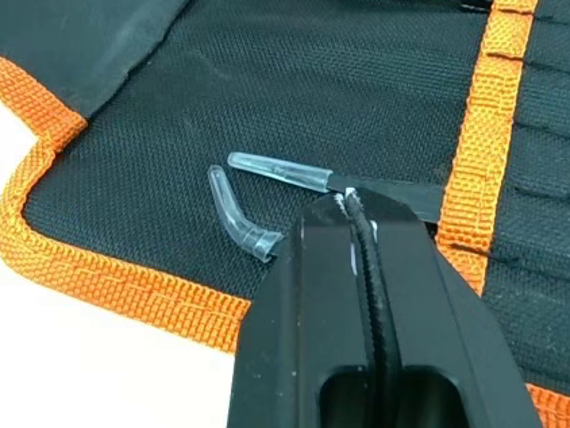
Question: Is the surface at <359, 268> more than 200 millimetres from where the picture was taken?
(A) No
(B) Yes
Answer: A

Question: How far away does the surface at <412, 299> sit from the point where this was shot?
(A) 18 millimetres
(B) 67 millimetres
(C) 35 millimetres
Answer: B

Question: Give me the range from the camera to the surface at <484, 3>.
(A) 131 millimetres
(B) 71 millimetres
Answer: A

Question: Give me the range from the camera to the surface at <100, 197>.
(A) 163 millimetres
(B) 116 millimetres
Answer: B

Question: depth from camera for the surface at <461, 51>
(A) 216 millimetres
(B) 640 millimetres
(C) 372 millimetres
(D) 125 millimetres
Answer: D

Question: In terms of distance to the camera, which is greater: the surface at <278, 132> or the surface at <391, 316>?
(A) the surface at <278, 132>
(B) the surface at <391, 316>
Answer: A

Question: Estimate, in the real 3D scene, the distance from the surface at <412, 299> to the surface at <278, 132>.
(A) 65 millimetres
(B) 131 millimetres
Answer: A

